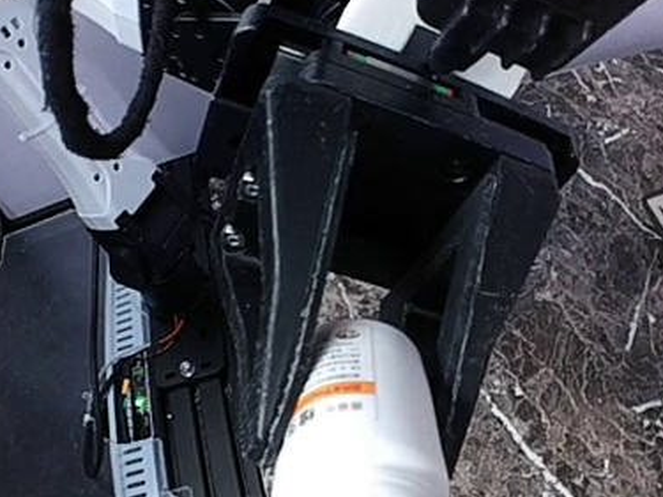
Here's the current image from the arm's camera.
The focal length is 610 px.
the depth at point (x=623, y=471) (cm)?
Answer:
40.2
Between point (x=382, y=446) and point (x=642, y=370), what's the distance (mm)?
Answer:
437
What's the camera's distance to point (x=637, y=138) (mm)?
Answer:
610
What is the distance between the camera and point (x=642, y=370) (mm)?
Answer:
449
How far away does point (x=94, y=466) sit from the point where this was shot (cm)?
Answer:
48.3
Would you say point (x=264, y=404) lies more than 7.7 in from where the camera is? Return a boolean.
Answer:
False
